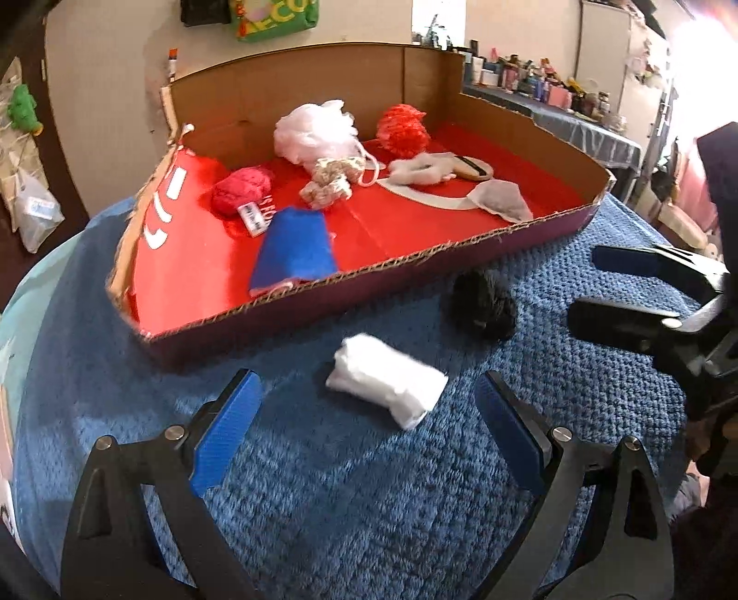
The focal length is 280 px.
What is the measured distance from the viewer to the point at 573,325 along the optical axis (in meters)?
0.10

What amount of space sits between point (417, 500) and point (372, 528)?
22 millimetres

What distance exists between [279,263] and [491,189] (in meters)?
0.19

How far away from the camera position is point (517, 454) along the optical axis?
0.07 m

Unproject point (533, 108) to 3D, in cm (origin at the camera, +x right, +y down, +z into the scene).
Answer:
(58.1, -64.6, 70.2)

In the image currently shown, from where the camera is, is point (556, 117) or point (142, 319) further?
point (556, 117)

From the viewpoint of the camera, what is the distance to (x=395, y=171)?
248 mm

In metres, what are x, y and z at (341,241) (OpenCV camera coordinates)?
(-0.017, -0.036, 0.191)

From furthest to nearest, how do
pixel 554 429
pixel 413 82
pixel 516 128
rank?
pixel 413 82 → pixel 516 128 → pixel 554 429

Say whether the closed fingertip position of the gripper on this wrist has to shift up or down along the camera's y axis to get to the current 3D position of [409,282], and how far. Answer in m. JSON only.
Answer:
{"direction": "up", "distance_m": 0.041}

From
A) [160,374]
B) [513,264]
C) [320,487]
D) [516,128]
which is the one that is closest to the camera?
[320,487]

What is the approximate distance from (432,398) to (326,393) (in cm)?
4.8

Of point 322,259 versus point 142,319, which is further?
point 322,259

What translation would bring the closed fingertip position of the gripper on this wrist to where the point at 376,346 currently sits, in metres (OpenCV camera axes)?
(0.005, -0.012, -0.007)

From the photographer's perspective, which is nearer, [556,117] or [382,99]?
[382,99]

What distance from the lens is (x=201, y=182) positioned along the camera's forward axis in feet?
0.74

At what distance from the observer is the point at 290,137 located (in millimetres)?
232

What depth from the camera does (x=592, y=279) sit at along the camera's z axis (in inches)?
6.88

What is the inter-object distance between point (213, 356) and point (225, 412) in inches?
2.47

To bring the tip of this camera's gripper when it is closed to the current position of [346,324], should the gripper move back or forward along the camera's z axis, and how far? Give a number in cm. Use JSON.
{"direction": "forward", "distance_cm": 2.0}

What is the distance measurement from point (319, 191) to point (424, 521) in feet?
0.70

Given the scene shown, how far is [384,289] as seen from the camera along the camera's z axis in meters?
0.14

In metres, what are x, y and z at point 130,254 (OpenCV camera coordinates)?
(-0.119, -0.020, 0.106)

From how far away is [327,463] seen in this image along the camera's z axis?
0.10 metres

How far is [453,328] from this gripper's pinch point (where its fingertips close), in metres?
0.05

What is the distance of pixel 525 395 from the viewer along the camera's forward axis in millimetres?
122

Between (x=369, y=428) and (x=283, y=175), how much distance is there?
0.26 m
